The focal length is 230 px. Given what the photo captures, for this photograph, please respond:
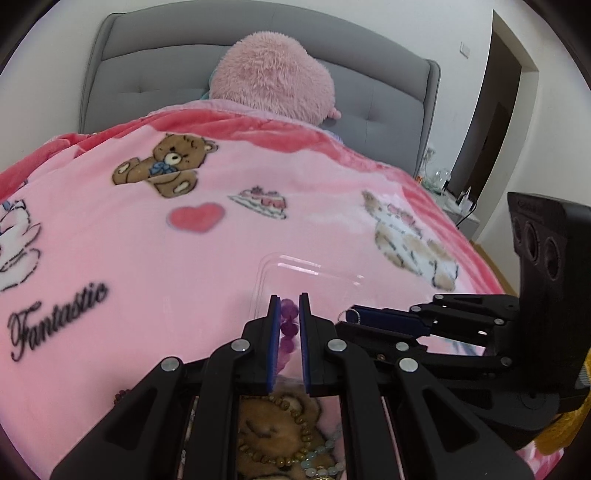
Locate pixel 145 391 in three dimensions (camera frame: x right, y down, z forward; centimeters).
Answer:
(-4.8, 4.6, 5.1)

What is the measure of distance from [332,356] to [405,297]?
0.236 metres

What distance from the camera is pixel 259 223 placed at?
0.316 m

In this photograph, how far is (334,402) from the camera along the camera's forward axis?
0.536 ft

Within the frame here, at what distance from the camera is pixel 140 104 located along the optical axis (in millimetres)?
557

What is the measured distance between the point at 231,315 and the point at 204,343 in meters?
0.039

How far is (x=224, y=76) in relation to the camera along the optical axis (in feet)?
1.575

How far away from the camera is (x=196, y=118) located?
0.446m

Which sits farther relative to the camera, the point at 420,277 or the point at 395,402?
the point at 420,277

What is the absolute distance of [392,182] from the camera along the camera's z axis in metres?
0.572

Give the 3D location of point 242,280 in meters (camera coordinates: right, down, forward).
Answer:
(-0.053, 0.034, 0.236)

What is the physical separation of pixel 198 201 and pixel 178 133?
0.239 meters

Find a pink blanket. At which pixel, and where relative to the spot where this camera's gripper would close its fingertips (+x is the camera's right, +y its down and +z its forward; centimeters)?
(155, 236), offset (-16.6, -4.9, 11.0)

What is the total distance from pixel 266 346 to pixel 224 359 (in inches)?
0.67

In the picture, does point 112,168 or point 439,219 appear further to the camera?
point 439,219

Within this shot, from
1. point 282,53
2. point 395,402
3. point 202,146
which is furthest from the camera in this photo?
point 282,53

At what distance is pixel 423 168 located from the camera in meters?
1.057

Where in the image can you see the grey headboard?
[155,55]

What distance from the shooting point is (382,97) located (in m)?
0.713
